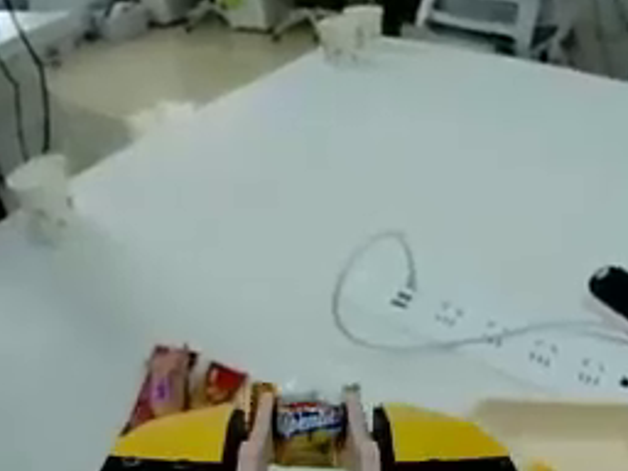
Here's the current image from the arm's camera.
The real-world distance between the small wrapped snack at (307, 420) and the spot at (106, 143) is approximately one hundred six inches.
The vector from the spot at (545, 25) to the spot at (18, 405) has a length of seventy-eight inches.
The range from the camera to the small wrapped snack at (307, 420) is five inches.
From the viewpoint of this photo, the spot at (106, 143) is ninety-nine inches away.
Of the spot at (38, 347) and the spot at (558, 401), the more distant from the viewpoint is the spot at (38, 347).
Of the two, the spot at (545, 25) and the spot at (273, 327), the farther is the spot at (545, 25).
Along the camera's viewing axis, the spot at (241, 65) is one hundred twenty-six inches out.
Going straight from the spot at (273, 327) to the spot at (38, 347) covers nine inches.
